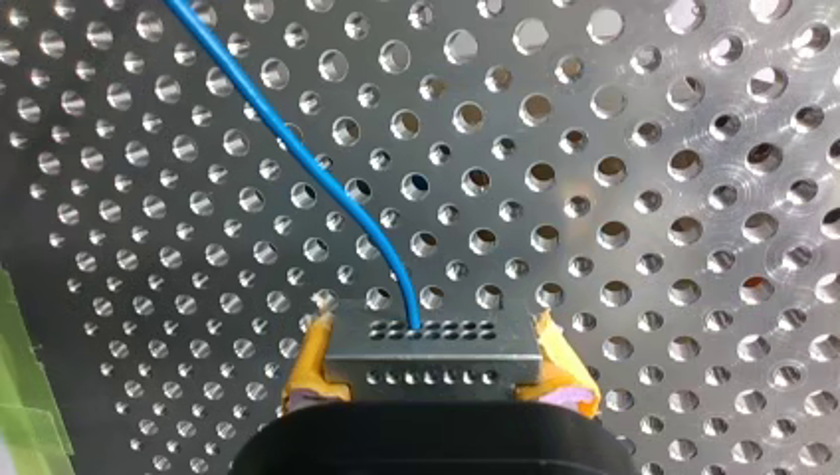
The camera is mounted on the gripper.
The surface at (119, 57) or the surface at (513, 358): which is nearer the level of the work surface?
surface at (119, 57)
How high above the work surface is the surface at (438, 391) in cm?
8.6
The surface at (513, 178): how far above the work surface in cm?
0.0
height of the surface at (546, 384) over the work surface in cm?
8.3
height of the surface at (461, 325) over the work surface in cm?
7.6
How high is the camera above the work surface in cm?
18.0
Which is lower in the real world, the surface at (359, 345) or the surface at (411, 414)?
surface at (359, 345)
